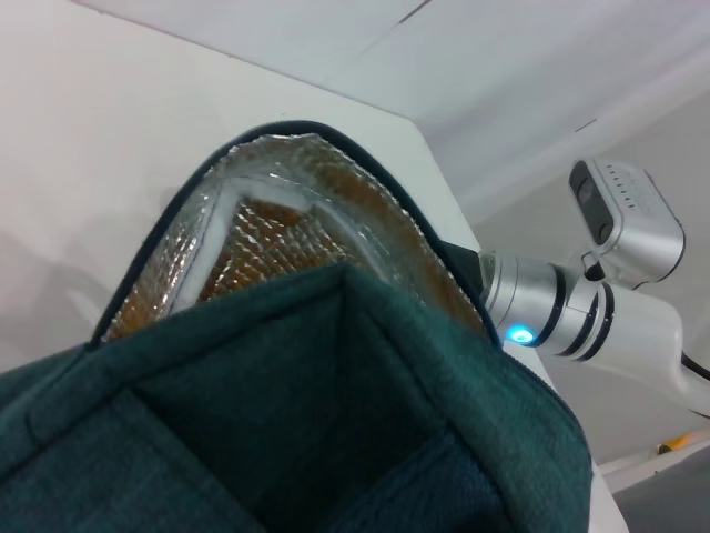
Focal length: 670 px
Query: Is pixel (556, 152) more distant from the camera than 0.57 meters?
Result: Yep.
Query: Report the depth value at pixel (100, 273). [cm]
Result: 34.2 centimeters.
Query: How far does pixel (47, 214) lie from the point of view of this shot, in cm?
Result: 33.3 centimeters.
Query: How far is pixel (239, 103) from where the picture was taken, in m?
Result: 0.541 meters.
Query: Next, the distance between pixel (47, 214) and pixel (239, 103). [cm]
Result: 24.1 centimeters.
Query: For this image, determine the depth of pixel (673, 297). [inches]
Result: 58.0 inches.
